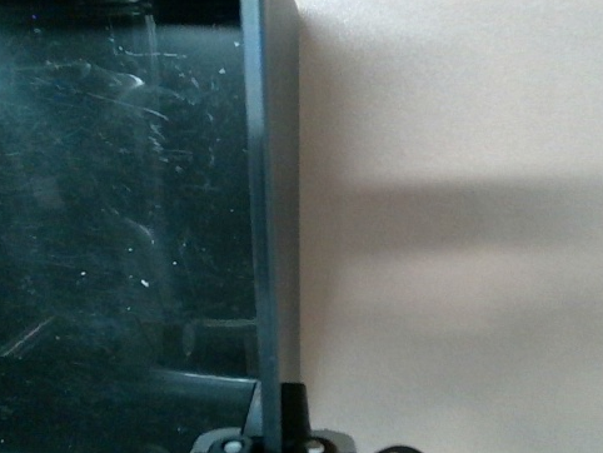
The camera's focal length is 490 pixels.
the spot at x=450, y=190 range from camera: 20.6 centimeters
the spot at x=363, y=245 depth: 21.7 centimeters
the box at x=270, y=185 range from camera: 10.5 centimeters
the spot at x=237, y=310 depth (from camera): 22.3 centimeters
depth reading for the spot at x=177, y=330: 22.9 centimeters
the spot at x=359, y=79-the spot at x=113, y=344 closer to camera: The spot at x=359, y=79
